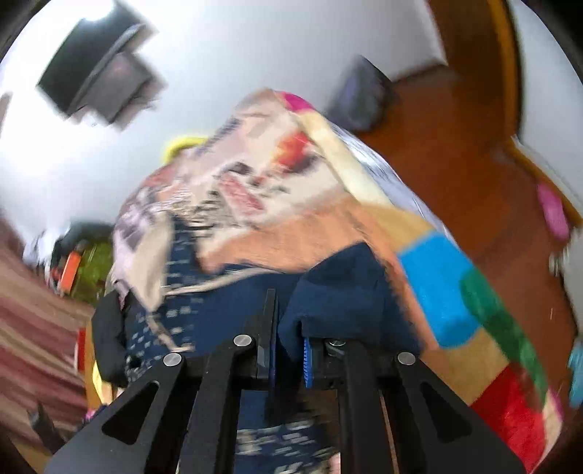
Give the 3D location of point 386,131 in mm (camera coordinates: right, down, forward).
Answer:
(579, -620, 1068)

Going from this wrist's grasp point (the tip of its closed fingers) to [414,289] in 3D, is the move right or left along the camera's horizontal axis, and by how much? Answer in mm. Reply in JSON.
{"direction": "right", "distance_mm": 114}

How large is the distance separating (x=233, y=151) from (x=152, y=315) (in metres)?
0.447

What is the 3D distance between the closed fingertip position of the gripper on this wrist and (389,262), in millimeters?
119

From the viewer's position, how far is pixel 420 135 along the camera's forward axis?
0.943 meters

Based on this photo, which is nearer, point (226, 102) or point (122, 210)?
point (122, 210)

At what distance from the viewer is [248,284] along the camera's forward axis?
0.192 meters

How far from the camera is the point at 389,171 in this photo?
0.495 m

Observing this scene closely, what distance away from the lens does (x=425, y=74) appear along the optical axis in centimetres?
116.3

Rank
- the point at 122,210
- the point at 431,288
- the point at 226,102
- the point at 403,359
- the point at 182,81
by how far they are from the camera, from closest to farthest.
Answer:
the point at 403,359
the point at 431,288
the point at 122,210
the point at 182,81
the point at 226,102

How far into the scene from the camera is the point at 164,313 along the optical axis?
0.278 meters

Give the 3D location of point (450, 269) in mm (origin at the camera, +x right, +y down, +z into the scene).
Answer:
(160, 27, 172)

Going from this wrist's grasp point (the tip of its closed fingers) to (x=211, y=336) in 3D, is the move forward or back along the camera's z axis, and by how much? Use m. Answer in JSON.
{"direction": "forward", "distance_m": 0.067}

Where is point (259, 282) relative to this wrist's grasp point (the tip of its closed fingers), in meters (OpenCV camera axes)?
(-0.022, -0.001, 0.058)

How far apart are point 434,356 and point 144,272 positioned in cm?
41.2

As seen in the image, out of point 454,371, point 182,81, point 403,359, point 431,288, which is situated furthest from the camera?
point 182,81

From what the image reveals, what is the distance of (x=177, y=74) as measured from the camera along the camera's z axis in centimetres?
90.4

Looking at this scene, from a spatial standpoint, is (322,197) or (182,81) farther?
(182,81)

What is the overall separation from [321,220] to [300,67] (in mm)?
1309

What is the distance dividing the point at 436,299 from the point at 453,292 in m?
0.020

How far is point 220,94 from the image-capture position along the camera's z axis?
108.4cm

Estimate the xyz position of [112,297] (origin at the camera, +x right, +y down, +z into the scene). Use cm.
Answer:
(-49.9, 16.3, 49.8)

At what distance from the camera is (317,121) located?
20.97 inches

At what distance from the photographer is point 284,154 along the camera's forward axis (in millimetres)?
470

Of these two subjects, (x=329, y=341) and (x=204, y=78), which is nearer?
(x=329, y=341)

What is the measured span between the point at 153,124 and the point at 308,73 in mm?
1008

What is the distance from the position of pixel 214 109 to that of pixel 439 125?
4.305 ft
